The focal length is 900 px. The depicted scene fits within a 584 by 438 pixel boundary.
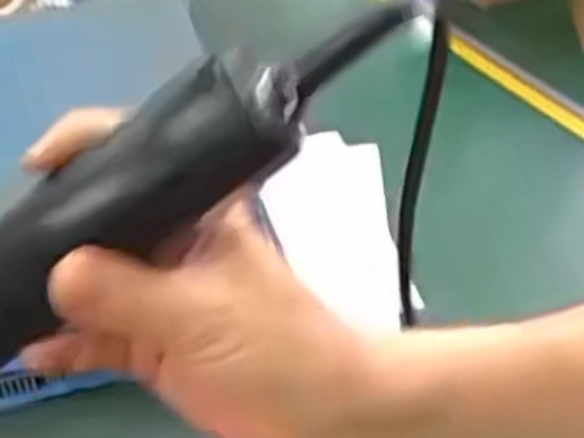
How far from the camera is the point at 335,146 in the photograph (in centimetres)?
143.2

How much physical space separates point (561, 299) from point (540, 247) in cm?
14.4

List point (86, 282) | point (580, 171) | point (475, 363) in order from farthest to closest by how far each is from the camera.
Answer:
point (580, 171), point (475, 363), point (86, 282)

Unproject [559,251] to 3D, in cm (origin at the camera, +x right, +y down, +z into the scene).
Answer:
(62.6, 7.7, 212.5)

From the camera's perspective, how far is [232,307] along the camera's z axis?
10.24 inches

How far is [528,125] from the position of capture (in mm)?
1975

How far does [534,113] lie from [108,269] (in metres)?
1.820

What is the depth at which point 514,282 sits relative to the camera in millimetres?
2113

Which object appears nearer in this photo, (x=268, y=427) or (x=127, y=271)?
(x=127, y=271)

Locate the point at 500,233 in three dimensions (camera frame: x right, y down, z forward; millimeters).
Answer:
(475, 36, 2071)

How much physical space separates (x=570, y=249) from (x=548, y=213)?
117 mm

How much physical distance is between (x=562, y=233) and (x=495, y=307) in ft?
0.755

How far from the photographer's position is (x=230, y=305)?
26.0 centimetres

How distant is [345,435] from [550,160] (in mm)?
1849

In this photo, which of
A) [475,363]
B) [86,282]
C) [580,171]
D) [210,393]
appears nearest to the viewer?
[86,282]

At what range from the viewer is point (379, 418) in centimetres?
28.3

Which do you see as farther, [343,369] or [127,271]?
[343,369]

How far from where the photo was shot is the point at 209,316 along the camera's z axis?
25.7 centimetres

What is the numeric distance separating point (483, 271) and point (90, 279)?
1926mm

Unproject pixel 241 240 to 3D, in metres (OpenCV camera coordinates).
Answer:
(-0.016, 0.007, 0.282)

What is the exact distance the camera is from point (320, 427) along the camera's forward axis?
277 mm

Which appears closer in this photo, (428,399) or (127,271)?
(127,271)

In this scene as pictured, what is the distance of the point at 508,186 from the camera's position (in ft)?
6.651
